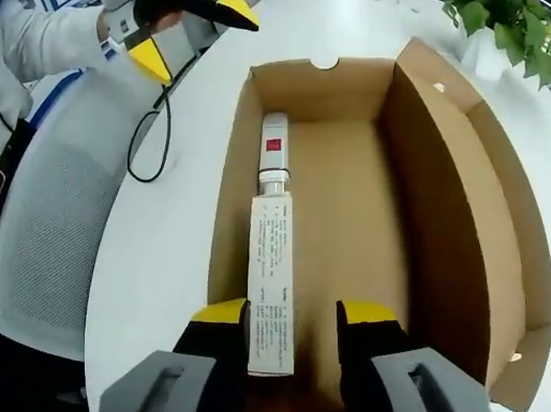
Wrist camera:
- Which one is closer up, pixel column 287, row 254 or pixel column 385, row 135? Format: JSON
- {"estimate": "pixel column 287, row 254"}
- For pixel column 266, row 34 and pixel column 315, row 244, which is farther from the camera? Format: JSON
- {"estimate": "pixel column 266, row 34"}
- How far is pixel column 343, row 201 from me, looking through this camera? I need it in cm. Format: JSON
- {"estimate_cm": 20.8}
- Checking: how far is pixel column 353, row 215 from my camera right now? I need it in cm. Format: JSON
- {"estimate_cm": 20.0}
